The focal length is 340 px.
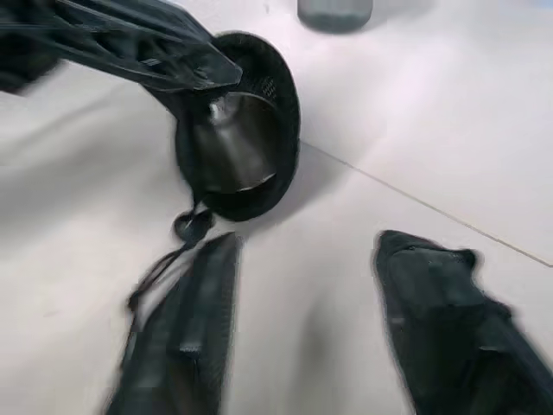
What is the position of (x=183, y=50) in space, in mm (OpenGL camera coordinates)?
(-31, 55, -119)

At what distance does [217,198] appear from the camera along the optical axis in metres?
0.178

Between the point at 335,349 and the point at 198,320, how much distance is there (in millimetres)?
93

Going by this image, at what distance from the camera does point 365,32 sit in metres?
0.344

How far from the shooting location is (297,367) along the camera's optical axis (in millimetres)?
135

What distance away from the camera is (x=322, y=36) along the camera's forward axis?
0.338m

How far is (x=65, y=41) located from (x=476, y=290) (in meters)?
0.129

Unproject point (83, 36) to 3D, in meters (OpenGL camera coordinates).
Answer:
(-0.058, 0.052, -0.104)

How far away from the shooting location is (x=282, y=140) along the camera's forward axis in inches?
6.71

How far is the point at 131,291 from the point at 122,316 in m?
0.012

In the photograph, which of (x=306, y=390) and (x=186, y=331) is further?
(x=306, y=390)

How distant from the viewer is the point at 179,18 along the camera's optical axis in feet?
0.388

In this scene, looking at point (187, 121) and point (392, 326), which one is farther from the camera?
point (187, 121)

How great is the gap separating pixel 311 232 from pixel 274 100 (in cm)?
7.1

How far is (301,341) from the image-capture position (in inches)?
5.52

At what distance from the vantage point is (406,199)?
0.207 meters

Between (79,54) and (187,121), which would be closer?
(79,54)
